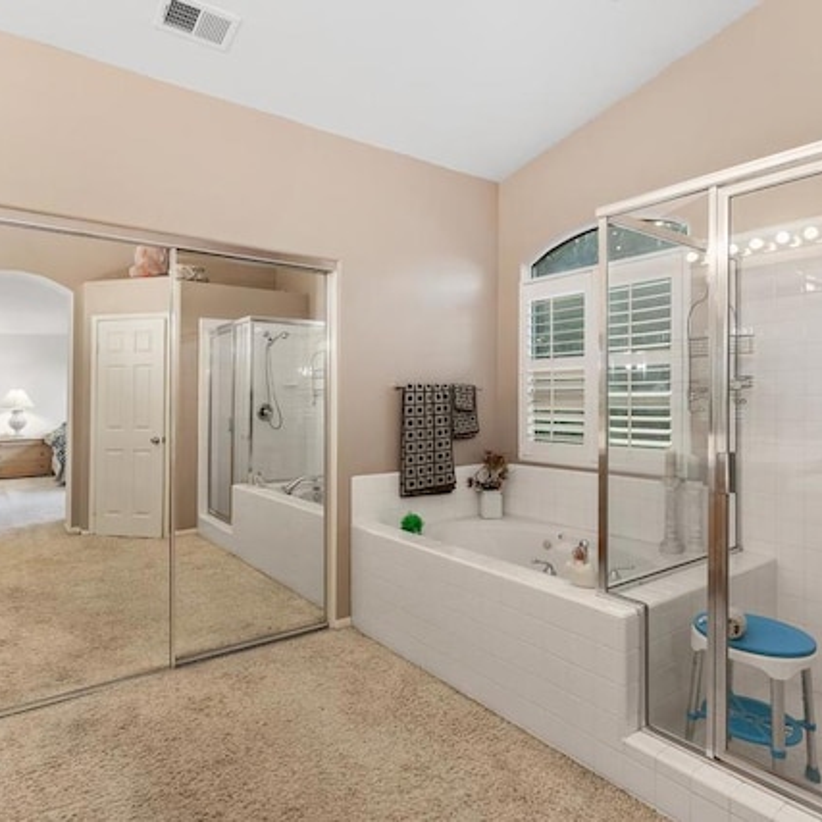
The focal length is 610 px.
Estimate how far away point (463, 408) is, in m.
3.844
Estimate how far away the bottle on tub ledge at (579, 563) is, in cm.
239.1
